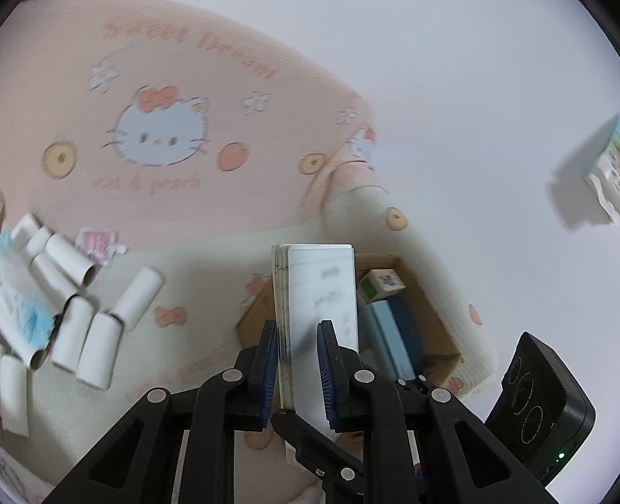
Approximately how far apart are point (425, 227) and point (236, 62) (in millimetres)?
529

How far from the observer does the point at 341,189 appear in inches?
22.82

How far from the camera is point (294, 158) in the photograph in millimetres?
574

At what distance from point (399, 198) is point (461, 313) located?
12.01 inches

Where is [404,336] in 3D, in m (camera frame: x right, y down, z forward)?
(0.169, 0.148, 0.408)

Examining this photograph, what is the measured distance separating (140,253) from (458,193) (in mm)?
690

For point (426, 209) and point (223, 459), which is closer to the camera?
point (223, 459)

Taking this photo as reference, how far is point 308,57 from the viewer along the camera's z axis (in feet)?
1.387

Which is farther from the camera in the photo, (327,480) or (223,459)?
(327,480)

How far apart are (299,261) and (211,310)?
0.328m

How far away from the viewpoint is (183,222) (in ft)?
1.514

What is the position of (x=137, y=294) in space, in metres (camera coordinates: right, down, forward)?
(-0.245, 0.058, 0.295)

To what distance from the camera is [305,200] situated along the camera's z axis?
640 millimetres

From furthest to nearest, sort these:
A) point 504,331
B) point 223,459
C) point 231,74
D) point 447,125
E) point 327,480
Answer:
point 447,125 → point 504,331 → point 231,74 → point 327,480 → point 223,459

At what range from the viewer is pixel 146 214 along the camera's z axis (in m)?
0.397

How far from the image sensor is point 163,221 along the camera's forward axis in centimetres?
42.8

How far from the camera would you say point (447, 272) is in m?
0.472

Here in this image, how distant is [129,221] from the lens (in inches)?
14.68

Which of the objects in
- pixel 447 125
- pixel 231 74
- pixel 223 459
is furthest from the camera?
pixel 447 125

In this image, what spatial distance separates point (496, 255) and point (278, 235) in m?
0.530

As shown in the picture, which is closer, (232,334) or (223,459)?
(223,459)

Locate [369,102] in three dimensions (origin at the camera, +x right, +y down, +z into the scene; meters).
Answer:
(0.175, -0.436, 0.629)

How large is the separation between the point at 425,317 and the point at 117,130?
2.125 ft
